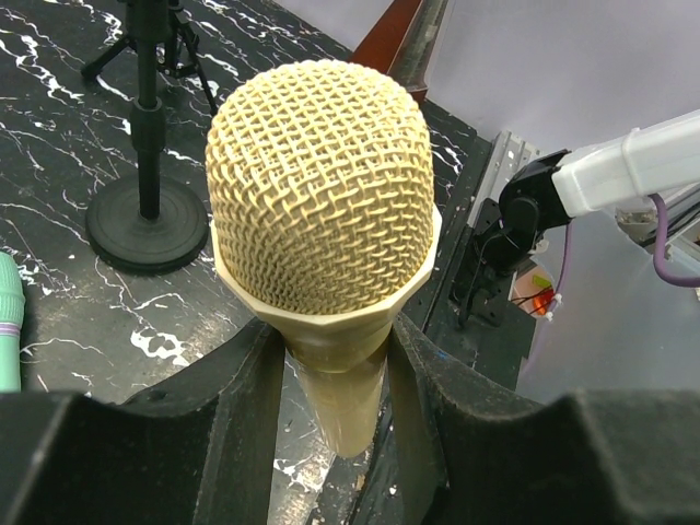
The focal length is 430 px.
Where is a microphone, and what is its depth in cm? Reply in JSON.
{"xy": [326, 221], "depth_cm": 7.5}
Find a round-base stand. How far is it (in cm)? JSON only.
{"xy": [135, 245], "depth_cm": 38.4}
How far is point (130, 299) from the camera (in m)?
0.38
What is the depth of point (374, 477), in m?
0.38
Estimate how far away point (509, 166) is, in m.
0.69
